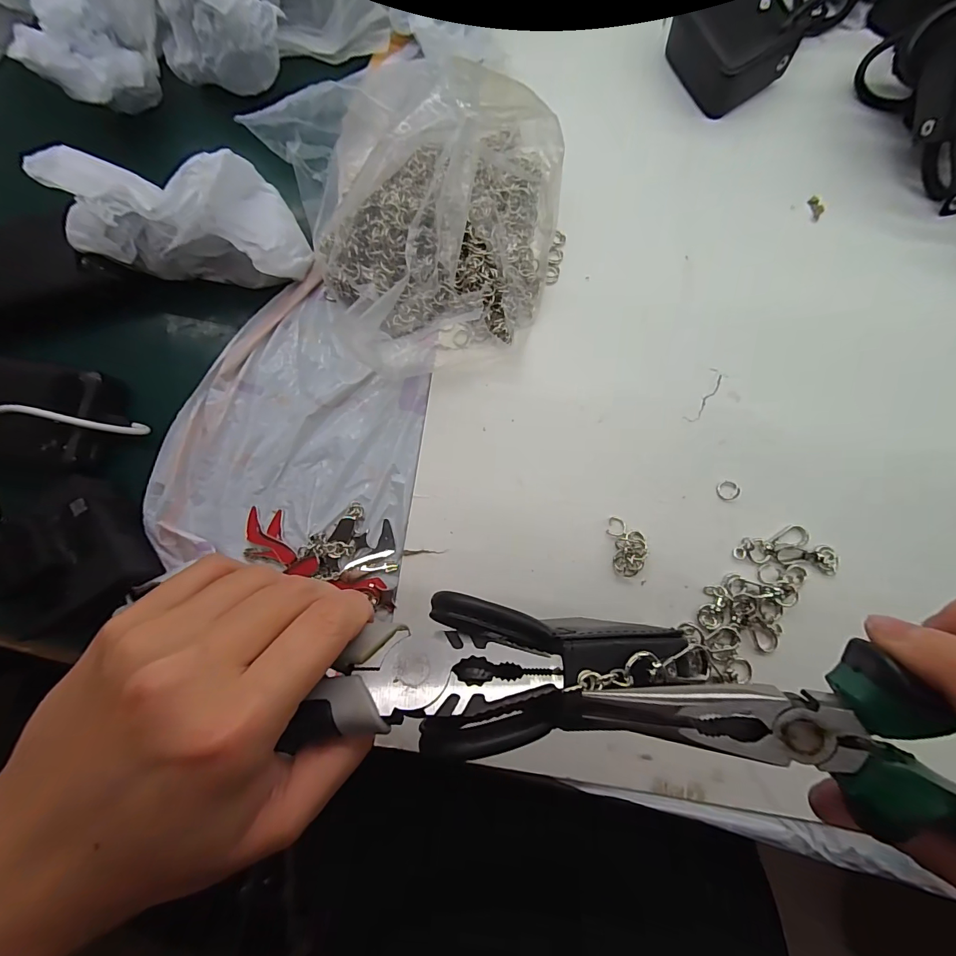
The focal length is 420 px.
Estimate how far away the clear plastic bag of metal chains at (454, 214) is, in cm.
27.8
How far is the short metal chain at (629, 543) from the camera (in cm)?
26.8
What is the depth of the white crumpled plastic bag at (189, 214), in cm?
27.6
